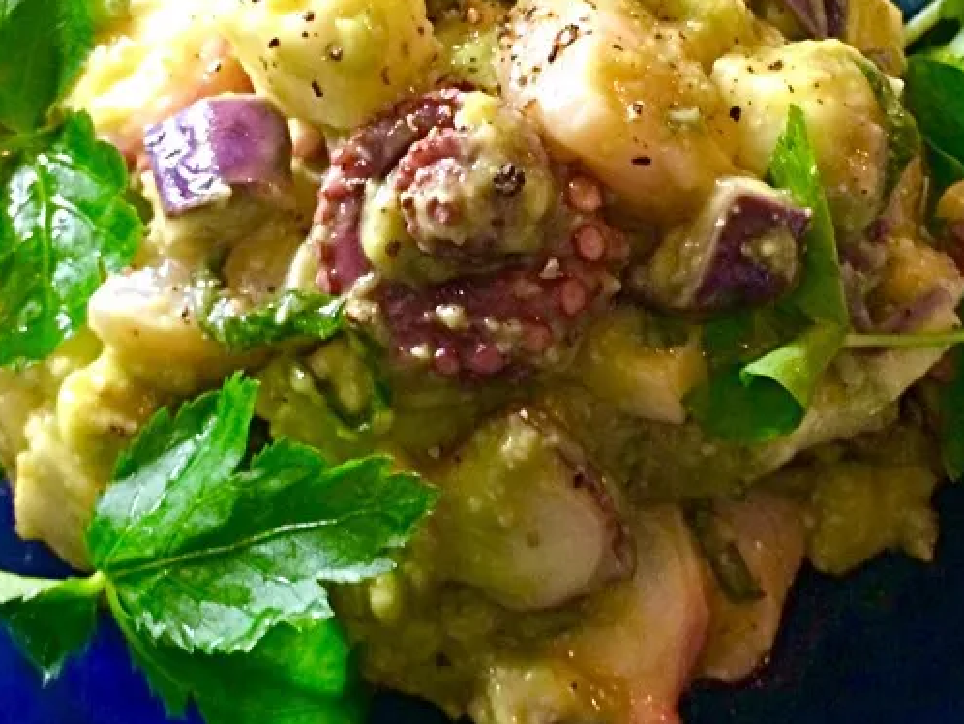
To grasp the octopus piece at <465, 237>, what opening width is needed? 0.028 m.
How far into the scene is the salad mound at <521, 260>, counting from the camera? 0.287 m.
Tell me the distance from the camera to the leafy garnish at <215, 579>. 0.285 m.
